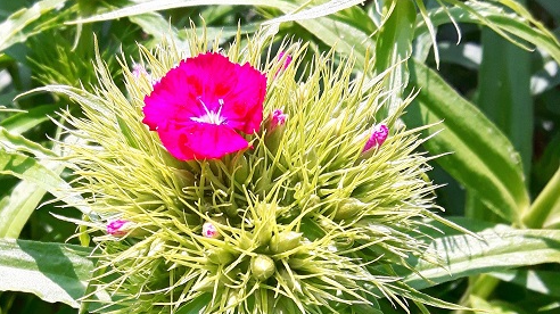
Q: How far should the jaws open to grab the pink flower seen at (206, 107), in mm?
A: About 22 millimeters, judging by the image.
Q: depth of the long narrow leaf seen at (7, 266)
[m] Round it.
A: About 0.29 meters from the camera.
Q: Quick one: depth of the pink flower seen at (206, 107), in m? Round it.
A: The camera is 0.24 meters from the pink flower seen at (206, 107).
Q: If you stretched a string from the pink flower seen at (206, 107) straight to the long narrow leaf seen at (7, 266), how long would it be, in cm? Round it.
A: ~7 centimeters
